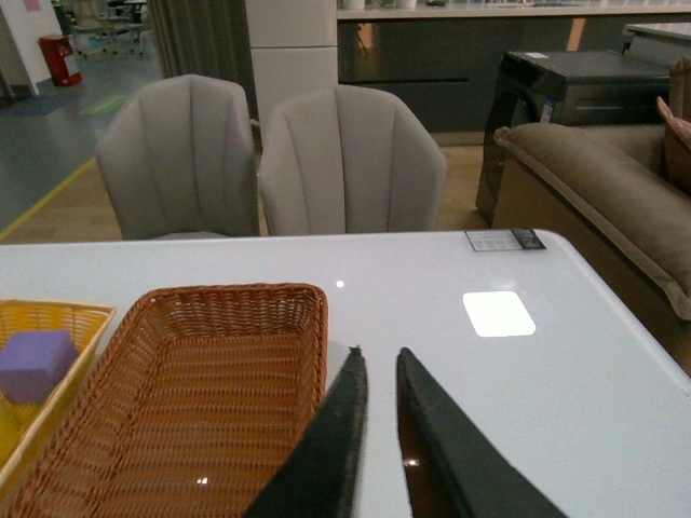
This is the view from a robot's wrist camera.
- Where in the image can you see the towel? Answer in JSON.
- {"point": null}
